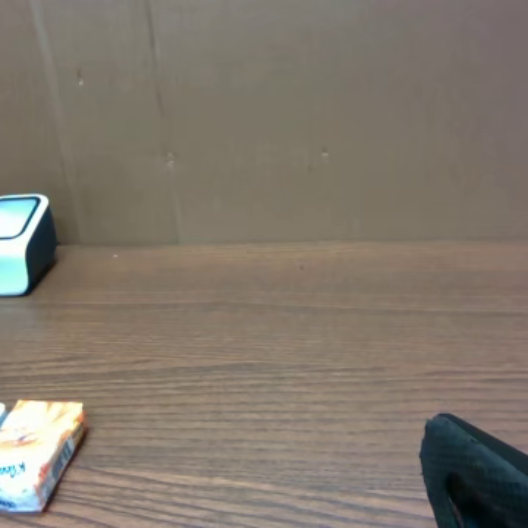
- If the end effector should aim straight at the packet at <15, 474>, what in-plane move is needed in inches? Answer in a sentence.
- Move 4.4 inches left and 6.6 inches down to align with the packet at <15, 474>.
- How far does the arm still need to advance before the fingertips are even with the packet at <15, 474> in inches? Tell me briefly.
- 5.4 inches or so.
